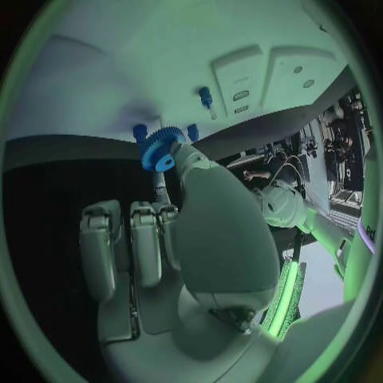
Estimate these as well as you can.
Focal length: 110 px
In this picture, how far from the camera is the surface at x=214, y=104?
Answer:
~13.9 cm.
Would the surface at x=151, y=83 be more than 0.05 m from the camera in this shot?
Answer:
Yes.
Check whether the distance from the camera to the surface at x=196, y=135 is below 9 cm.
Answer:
No.
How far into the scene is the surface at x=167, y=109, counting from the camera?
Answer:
~12.8 cm.
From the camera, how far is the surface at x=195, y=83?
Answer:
~9.6 cm.
